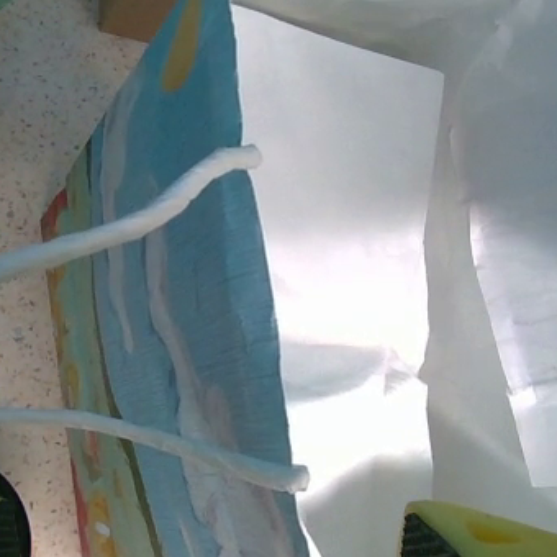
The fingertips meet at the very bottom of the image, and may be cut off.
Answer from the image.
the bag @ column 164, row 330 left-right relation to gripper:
Left
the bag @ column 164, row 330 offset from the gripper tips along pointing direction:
8.5cm
